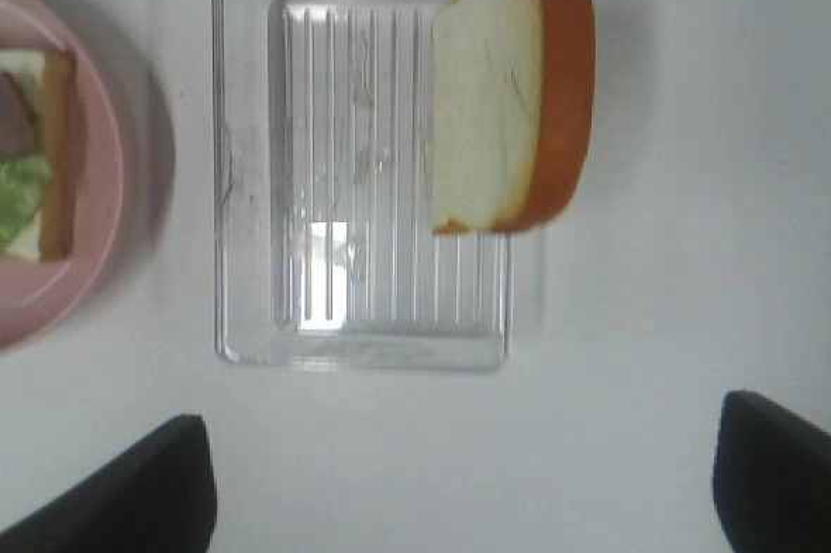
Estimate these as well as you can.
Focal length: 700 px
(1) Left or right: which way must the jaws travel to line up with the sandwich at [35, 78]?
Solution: left
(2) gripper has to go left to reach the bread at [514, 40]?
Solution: no
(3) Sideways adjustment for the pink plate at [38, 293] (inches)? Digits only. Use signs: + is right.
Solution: -8.3
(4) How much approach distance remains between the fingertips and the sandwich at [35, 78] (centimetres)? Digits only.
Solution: 25.8
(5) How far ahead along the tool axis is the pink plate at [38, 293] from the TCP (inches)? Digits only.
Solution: 9.7
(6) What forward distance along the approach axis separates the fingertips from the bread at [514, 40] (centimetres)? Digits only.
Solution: 14.9
